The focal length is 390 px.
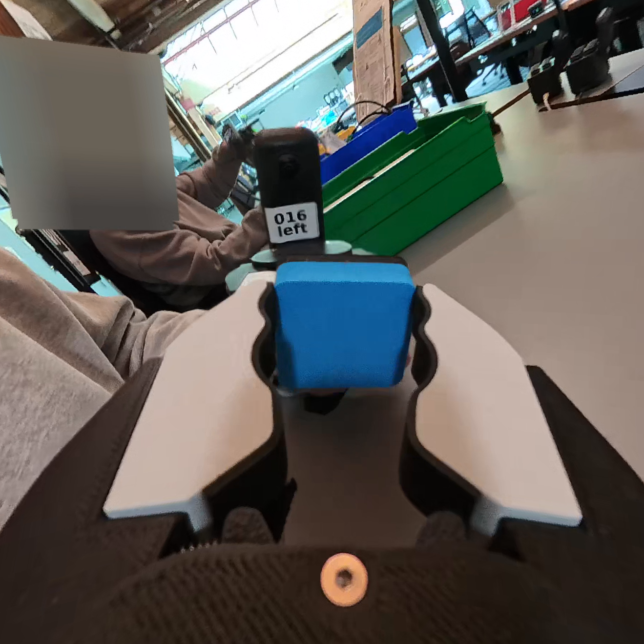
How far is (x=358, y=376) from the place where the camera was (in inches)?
5.69

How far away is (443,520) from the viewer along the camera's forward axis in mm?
61

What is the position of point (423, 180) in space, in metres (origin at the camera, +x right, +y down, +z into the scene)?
(0.127, -0.176, 0.473)

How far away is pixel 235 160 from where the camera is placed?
48.56 inches

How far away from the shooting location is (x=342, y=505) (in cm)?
24.7

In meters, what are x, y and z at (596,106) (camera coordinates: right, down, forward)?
(0.387, -0.304, 0.517)

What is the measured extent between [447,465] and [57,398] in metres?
0.306

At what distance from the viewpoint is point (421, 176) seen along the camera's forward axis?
0.470 m

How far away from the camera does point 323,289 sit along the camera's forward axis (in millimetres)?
128

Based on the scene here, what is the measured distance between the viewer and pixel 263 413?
0.081 m

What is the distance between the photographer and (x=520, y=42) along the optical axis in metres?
2.240

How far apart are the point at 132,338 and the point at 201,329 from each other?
38.3cm

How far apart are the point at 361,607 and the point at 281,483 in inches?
1.32

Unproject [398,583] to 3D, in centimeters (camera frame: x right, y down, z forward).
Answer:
(1.0, 3.3, 5.1)

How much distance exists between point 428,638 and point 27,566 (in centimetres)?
5.4

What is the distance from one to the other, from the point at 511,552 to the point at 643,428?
168mm

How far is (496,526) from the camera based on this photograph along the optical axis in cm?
6.3
